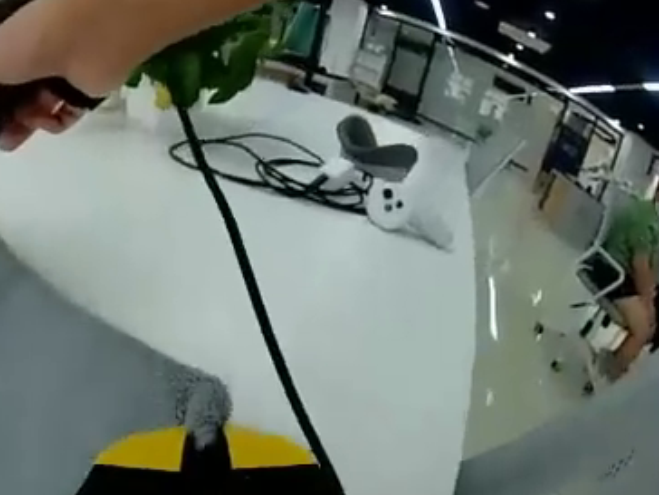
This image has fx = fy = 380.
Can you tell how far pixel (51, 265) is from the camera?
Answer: Approx. 0.244 metres
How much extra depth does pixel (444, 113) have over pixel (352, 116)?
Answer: Approx. 5.386 metres
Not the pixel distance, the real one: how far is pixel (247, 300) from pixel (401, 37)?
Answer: Approx. 6.732 metres
